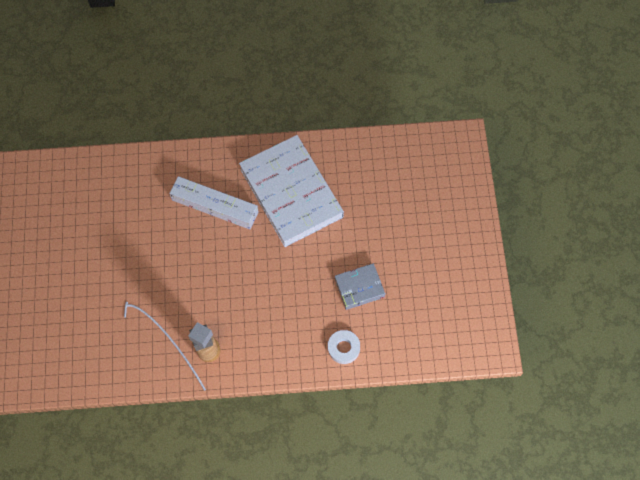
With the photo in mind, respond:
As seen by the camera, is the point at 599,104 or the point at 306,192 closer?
the point at 306,192

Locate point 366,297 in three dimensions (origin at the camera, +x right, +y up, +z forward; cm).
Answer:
(9.9, -12.3, 205.3)

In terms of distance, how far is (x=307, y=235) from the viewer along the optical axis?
2135 millimetres

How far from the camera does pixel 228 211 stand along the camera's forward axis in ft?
6.94

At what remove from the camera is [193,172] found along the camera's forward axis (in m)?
2.20

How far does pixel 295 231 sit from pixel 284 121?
118.7 cm

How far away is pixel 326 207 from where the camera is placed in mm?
2124

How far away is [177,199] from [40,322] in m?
0.40

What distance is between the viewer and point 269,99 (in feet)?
10.69

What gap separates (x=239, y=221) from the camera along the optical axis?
2121mm

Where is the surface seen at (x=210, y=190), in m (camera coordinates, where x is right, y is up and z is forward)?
(-0.243, 0.110, 2.136)

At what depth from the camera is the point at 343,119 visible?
3.23m

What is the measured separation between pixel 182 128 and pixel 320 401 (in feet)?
3.38

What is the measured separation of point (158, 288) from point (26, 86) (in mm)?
1497

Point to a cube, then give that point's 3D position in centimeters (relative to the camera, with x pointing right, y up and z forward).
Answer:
(200,335), at (-23.3, -18.6, 188.1)

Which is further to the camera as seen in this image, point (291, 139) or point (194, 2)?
point (194, 2)

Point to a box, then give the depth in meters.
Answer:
[214, 202], 2.125 meters

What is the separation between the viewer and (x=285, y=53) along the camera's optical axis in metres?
3.33

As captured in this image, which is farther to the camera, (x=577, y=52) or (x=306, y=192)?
(x=577, y=52)
